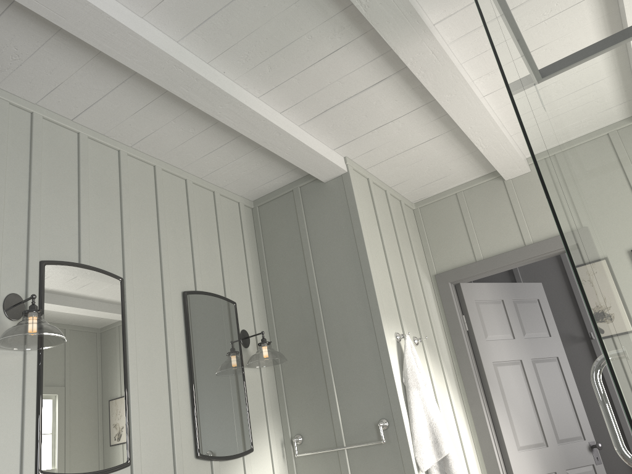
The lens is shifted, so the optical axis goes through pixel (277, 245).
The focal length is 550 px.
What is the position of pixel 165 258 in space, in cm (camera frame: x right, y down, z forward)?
(-59, 7, 285)

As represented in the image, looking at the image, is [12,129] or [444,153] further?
[444,153]

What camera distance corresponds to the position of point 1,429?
192 centimetres

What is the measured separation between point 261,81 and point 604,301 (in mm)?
2077

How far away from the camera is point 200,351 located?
283 centimetres

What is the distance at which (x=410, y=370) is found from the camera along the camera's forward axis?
2929 mm

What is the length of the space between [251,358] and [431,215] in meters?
1.86

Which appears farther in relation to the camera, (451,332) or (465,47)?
(451,332)

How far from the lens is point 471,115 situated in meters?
2.93

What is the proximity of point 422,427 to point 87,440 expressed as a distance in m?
1.64

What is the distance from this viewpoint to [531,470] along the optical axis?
344cm

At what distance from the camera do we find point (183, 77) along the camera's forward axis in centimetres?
234

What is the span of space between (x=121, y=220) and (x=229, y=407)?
1.12m

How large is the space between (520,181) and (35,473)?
10.9 ft

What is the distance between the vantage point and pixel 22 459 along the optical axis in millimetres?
1935

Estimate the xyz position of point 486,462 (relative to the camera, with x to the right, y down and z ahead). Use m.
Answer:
(1.31, 1.36, 3.43)

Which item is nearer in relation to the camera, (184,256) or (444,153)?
(184,256)

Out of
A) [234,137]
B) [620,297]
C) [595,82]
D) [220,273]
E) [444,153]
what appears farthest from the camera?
[444,153]

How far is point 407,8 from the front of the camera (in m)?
2.15

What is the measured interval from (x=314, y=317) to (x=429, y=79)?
1470 millimetres

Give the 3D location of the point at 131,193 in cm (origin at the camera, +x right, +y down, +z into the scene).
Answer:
(-76, -27, 284)

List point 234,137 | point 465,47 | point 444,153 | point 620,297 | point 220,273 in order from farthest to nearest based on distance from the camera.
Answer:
1. point 444,153
2. point 220,273
3. point 234,137
4. point 465,47
5. point 620,297

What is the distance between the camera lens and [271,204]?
3643 mm
